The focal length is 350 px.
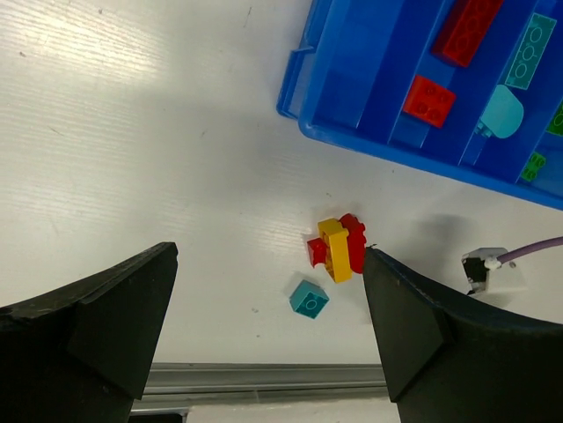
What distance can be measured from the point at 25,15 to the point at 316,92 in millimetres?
213

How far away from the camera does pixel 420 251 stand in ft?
1.44

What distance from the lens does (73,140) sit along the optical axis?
0.28m

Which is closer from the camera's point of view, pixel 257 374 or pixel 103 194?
pixel 103 194

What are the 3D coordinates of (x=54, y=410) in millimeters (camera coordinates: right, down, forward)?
(-50, 43, 75)

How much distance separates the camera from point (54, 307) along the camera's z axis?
0.08 metres

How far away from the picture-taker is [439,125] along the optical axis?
0.32 m

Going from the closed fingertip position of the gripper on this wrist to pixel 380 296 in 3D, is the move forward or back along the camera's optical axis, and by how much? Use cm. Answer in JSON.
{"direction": "back", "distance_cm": 2.7}

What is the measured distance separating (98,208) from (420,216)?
34.9cm

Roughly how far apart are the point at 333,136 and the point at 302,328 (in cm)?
27.3

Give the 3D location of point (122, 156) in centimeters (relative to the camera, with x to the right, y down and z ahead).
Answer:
(-13.8, -5.0, 29.8)

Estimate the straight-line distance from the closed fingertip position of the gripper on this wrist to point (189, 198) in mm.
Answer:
200

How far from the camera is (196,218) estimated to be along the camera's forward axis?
340 millimetres

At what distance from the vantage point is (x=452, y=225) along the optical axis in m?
0.43

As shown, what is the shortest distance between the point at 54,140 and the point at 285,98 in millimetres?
196

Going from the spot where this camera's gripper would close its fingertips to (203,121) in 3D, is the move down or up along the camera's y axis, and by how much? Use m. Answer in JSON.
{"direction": "up", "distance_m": 0.099}

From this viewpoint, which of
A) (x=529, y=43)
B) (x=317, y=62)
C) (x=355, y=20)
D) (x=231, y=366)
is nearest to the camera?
(x=317, y=62)

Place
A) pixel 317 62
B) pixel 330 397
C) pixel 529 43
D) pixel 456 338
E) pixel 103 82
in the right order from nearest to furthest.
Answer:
pixel 456 338 → pixel 317 62 → pixel 103 82 → pixel 529 43 → pixel 330 397

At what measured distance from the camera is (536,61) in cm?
33.9

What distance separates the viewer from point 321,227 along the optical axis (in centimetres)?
37.1

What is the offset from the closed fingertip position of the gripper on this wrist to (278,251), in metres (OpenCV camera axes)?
(0.003, 0.024, 0.231)

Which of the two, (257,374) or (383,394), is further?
(383,394)

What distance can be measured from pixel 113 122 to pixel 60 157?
2.11 inches

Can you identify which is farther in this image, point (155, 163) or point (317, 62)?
point (155, 163)

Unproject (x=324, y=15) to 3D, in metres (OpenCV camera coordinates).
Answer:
(0.029, -0.134, 0.230)

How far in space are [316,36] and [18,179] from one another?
10.36 inches

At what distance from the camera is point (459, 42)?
0.31 m
